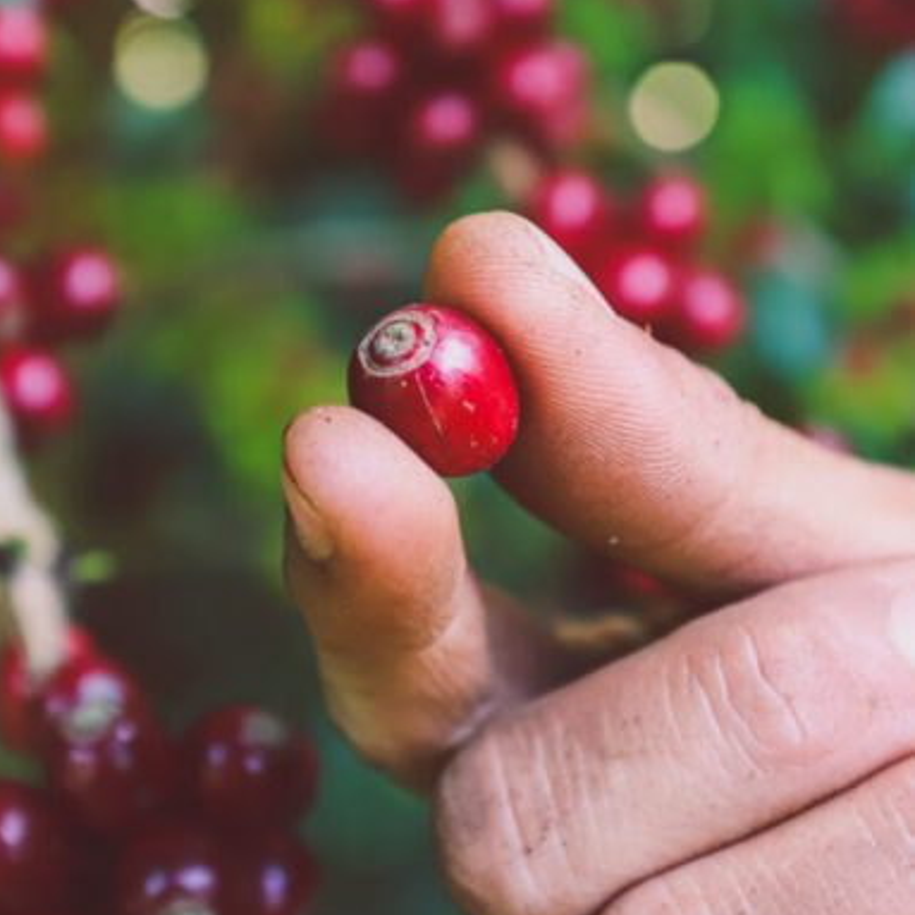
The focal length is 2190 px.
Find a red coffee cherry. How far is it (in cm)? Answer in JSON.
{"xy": [438, 388], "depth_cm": 17.3}
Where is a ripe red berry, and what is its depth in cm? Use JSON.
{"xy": [103, 746], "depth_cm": 20.0}
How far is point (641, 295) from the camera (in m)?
0.23
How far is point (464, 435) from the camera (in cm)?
17.6
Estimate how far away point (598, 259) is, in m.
0.24
